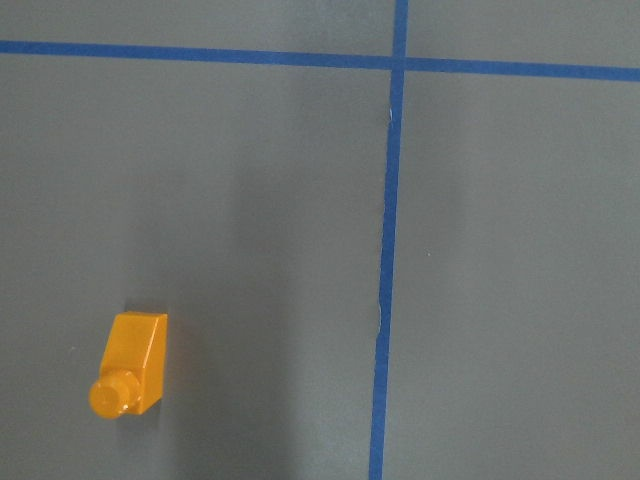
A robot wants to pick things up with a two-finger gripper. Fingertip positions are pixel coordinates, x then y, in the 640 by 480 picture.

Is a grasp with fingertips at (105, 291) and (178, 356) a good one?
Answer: No

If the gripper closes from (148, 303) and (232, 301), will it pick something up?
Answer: No

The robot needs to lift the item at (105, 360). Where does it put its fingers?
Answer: [[91, 361], [166, 364]]

